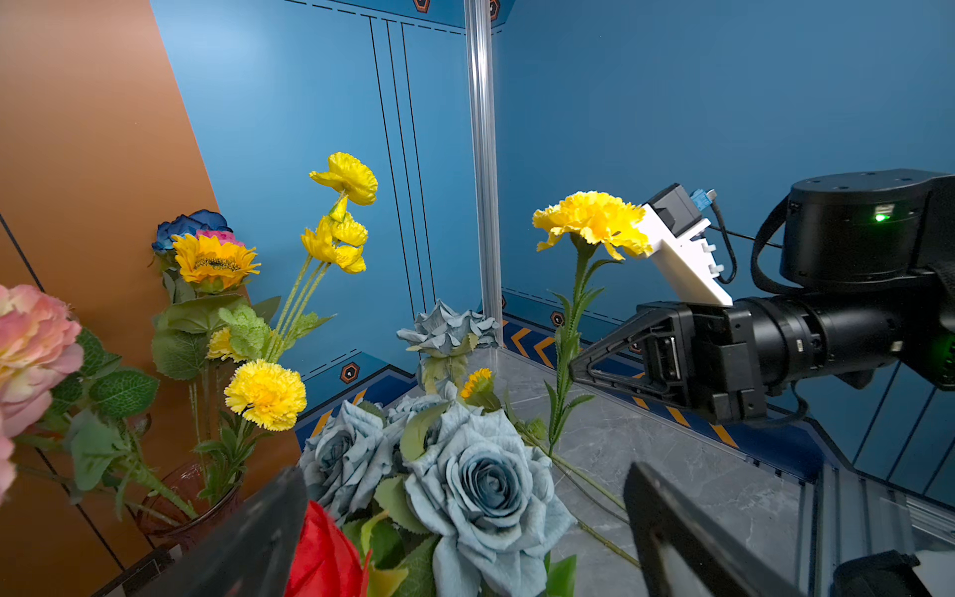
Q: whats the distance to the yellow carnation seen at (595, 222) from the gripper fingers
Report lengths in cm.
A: 18.9
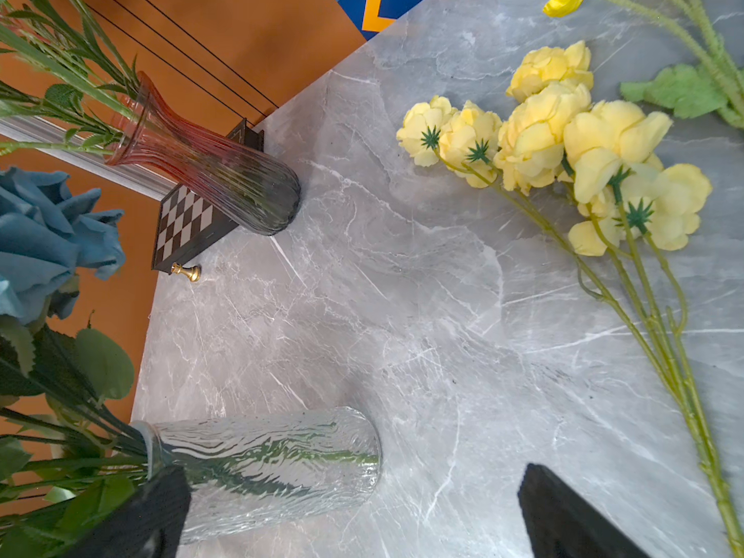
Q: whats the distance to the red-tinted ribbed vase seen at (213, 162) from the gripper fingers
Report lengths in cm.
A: 41.0
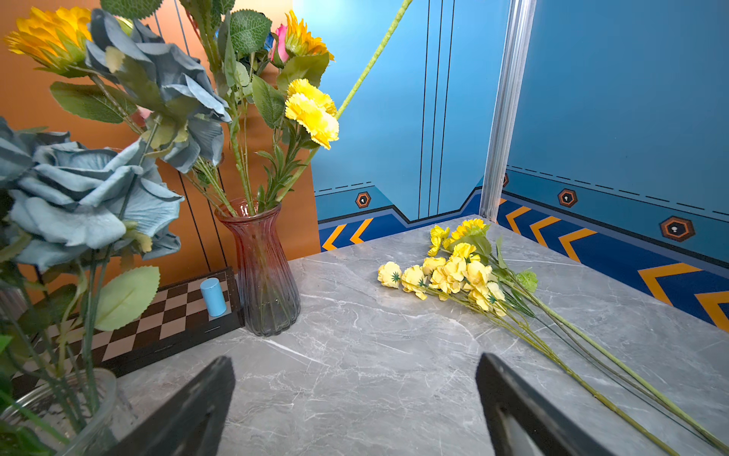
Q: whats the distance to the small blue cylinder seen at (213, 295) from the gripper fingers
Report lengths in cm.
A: 42.1
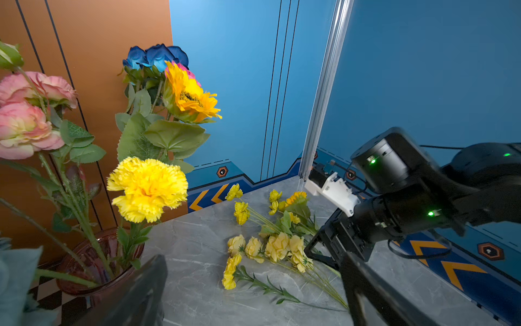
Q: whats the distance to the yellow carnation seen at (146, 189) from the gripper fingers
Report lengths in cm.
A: 13.0
